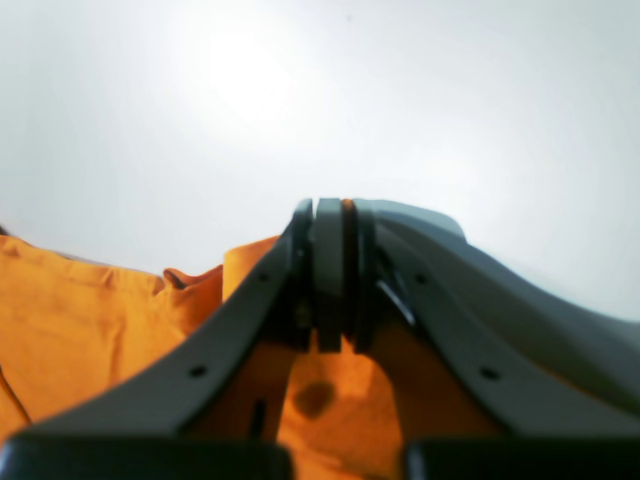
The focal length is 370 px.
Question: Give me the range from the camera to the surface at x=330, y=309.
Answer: About 9.4 cm.

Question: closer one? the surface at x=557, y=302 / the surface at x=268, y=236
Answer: The surface at x=557, y=302.

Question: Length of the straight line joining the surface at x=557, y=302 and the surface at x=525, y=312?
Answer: About 0.8 cm.

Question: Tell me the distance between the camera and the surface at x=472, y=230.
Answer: About 10.0 cm.

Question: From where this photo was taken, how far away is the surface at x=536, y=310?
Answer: About 9.4 cm.

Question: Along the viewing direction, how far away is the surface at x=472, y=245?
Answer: About 10.1 cm.

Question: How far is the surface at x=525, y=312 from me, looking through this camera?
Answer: About 9.5 cm.

